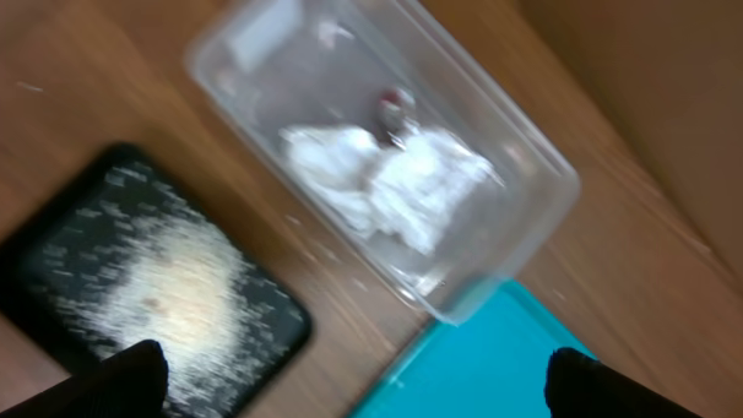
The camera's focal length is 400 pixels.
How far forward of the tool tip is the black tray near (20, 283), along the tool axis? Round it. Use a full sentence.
The approach depth from the fingertips to the black tray near (20, 283) is about 25cm.
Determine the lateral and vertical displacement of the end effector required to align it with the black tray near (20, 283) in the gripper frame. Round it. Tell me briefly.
Move 33cm left and 15cm down.
